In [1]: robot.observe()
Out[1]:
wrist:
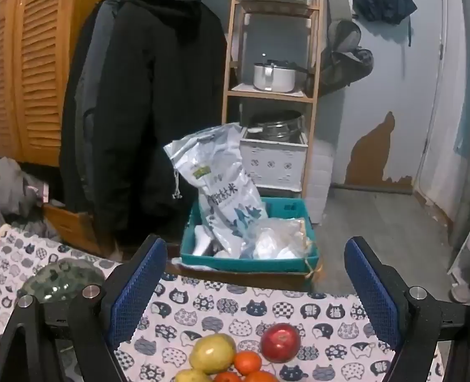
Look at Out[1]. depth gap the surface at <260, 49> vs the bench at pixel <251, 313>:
503 mm
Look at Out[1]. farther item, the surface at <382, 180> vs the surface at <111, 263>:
the surface at <382, 180>
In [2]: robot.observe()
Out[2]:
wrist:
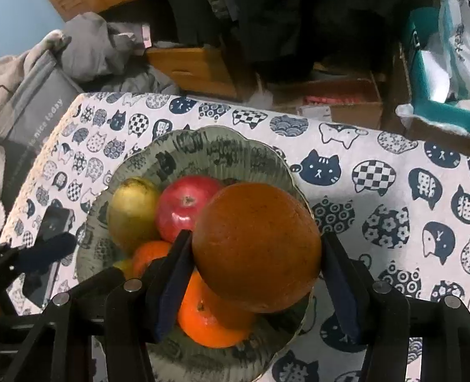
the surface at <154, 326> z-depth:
65 mm
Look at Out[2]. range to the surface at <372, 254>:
169 mm
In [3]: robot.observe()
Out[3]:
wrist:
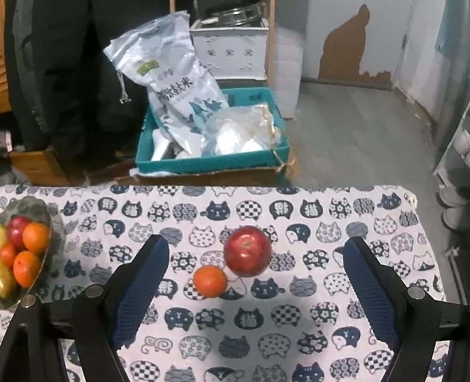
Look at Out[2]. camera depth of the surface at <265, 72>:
681 mm
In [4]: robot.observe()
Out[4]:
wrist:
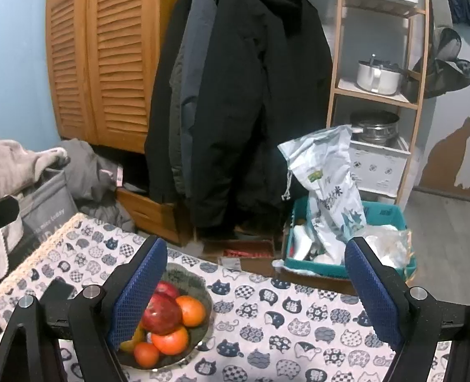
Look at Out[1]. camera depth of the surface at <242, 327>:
430 mm
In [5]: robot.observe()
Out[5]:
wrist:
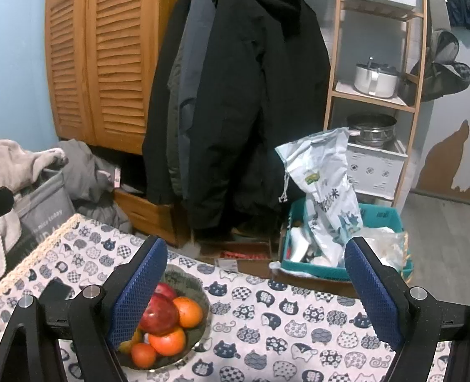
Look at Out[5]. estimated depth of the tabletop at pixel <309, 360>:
368 mm
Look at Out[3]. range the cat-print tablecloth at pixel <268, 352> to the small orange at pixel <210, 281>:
124 mm
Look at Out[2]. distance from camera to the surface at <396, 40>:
332 mm
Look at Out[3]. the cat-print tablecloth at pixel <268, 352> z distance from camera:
286 mm
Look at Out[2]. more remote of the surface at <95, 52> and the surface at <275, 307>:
the surface at <95, 52>
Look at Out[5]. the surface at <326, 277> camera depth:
583 mm
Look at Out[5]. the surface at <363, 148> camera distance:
703 mm
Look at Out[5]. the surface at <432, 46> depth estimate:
530 mm
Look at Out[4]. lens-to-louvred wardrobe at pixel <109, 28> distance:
686 mm
